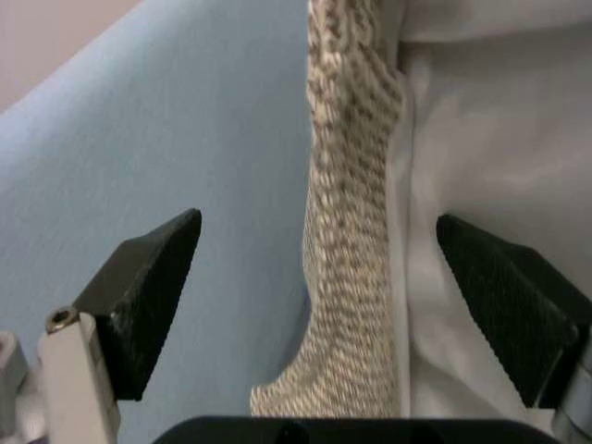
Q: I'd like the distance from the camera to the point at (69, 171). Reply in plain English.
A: From the viewpoint of this photo, the point at (69, 171) is 26.1 cm away.
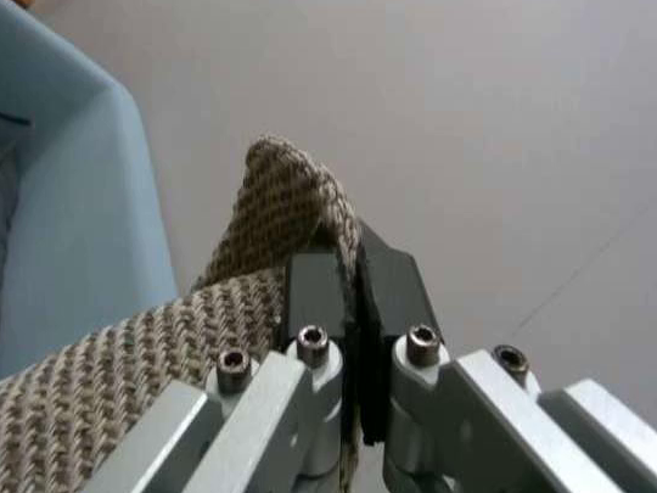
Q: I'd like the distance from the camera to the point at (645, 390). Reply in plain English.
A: From the viewpoint of this photo, the point at (645, 390) is 59.4 cm away.
